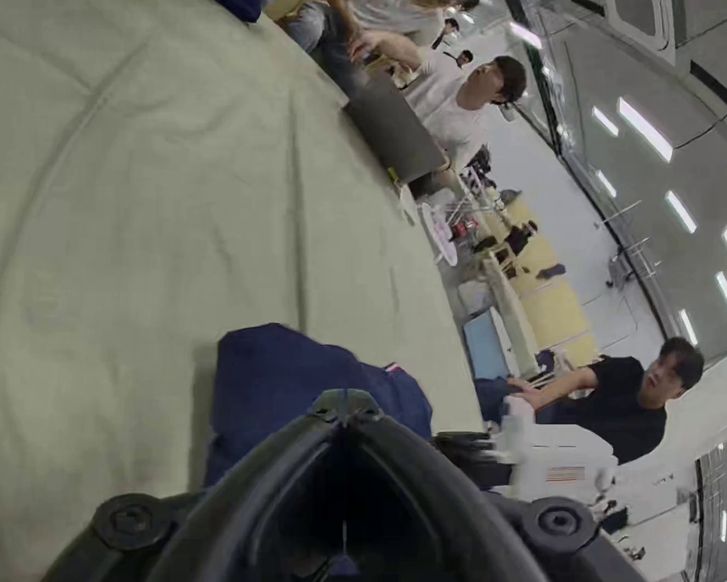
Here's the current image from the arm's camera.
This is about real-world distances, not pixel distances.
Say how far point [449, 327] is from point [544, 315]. 464.6 centimeters.
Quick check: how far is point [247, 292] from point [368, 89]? 75.4 centimeters.
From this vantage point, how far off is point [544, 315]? 455.6 centimeters.
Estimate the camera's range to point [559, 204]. 606.6 centimeters.
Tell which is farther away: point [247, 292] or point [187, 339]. Point [247, 292].
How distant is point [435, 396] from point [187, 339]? 45.7 centimeters.
